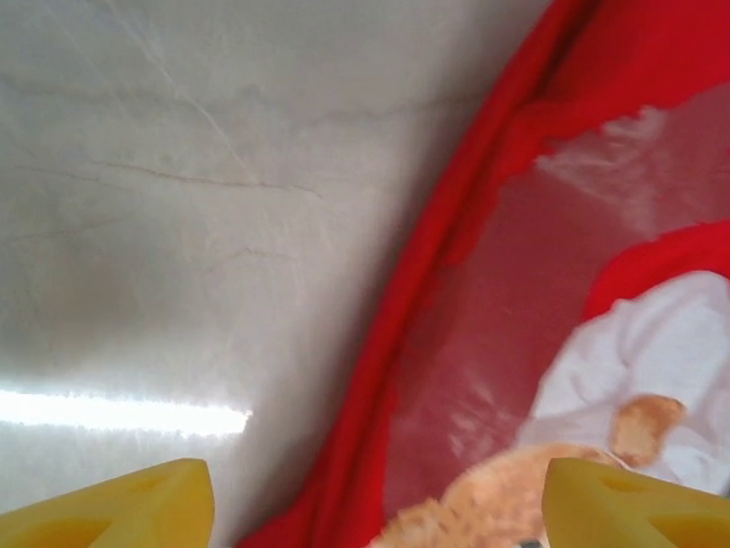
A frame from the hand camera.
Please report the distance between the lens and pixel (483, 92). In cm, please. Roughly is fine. 13 cm from the camera.
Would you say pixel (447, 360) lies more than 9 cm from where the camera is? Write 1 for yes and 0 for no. 1
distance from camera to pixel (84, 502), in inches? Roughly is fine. It's 3 in away.
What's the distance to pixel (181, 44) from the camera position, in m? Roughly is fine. 0.09 m or so.
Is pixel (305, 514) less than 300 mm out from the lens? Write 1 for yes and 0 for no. 1
